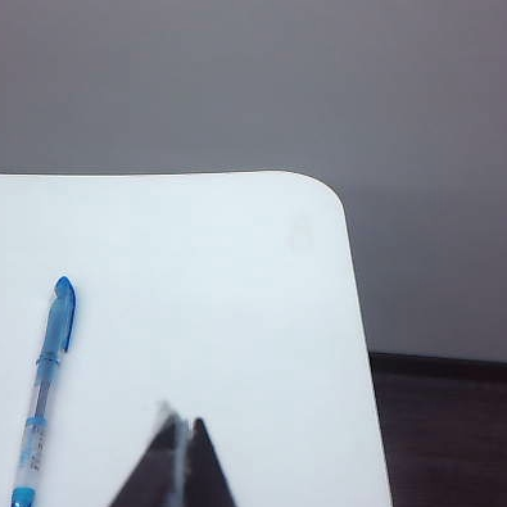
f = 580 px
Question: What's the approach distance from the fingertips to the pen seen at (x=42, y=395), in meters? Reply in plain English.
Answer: In the pointing direction, the distance still to close between the jaws and the pen seen at (x=42, y=395) is 0.153 meters.

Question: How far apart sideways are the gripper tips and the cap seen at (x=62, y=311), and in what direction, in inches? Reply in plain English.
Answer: Compared with the fingertips, the cap seen at (x=62, y=311) sits off to the side by 4.2 inches left.

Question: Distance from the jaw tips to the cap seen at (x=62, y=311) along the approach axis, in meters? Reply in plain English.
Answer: Along where the gripper points, the separation between its tips and the cap seen at (x=62, y=311) is 0.211 meters.

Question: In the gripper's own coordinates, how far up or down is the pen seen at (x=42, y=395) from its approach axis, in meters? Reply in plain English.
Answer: The up/down move of the end effector in its own frame that lines it up with the pen seen at (x=42, y=395) is 0.174 meters down.

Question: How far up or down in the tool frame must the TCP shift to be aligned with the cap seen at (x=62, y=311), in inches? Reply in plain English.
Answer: The gripper's vertical error to the cap seen at (x=62, y=311), expressed in its own frame, is 6.5 inches down.

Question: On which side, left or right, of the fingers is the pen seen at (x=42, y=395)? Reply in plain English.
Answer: The pen seen at (x=42, y=395) lies to the gripper's left.

